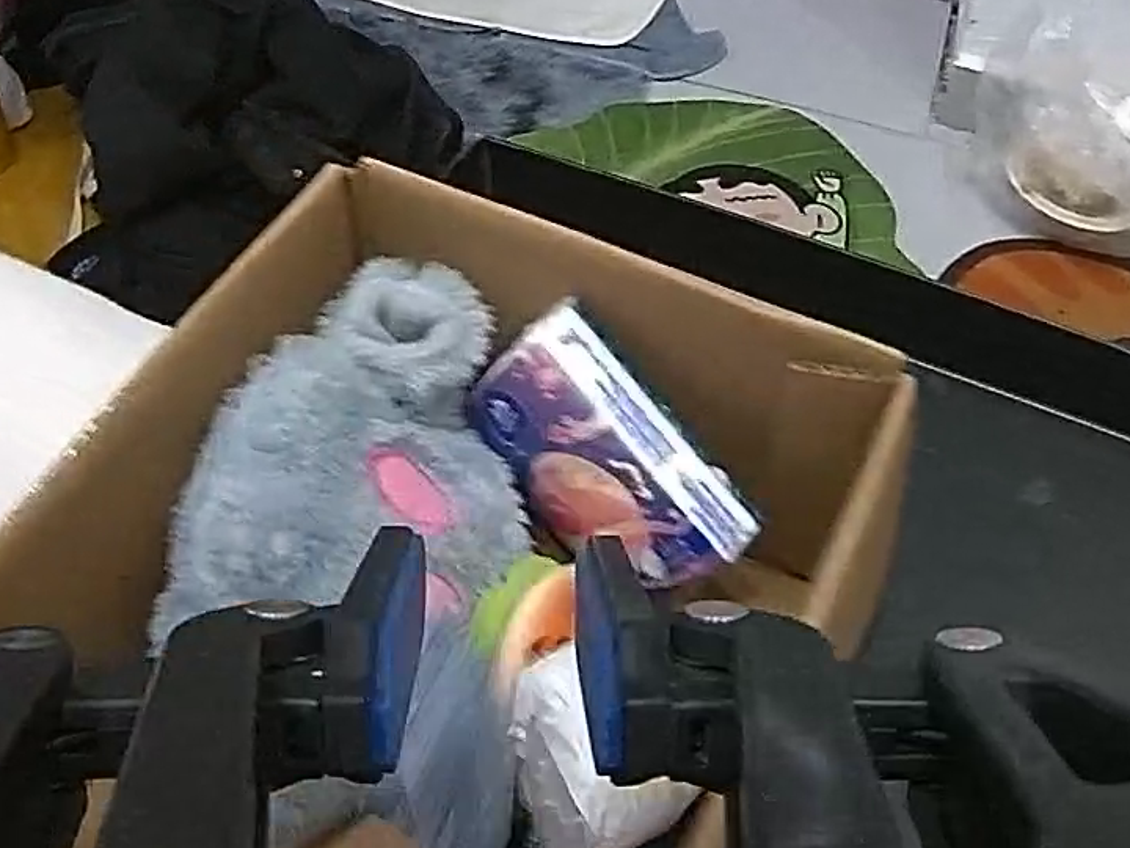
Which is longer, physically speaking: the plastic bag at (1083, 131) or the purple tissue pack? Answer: the plastic bag
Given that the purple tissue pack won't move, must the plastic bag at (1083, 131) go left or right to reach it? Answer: left
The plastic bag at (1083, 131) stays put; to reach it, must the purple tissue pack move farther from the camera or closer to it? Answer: farther
